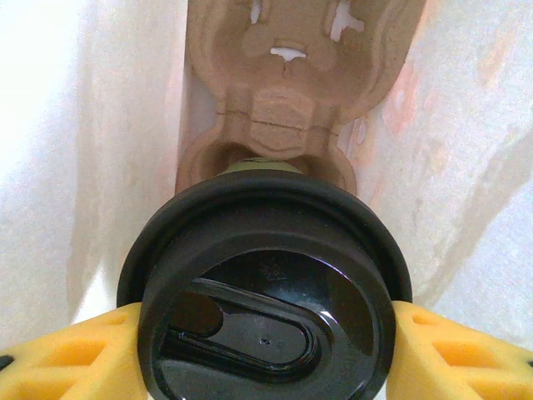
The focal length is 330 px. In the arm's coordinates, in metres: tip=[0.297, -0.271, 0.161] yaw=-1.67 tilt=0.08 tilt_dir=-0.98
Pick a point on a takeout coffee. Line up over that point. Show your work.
Takeout coffee: at (266, 283)
Going straight down, the gripper lands at: (266, 322)
Error right in the picture ≈ 0.000 m
Error up in the picture ≈ 0.019 m
Picture right, in the arm's axes = (cos(yaw), sin(yaw)) = (cos(-1.67), sin(-1.67)) = (-0.099, -0.995)
Picture up, in the arm's axes = (-sin(yaw), cos(yaw)) = (0.995, -0.099)
Move = error right * picture right + error up * picture up = 0.000 * (-0.099, -0.995) + 0.019 * (0.995, -0.099) = (0.019, -0.002) m
Target = tip + move = (0.297, -0.271) + (0.019, -0.002) = (0.316, -0.273) m
Distance to move = sqrt(0.019^2 + (-0.002)^2) = 0.019 m
Lined up to begin with (within 0.02 m)? 0.019 < 0.02, so yes
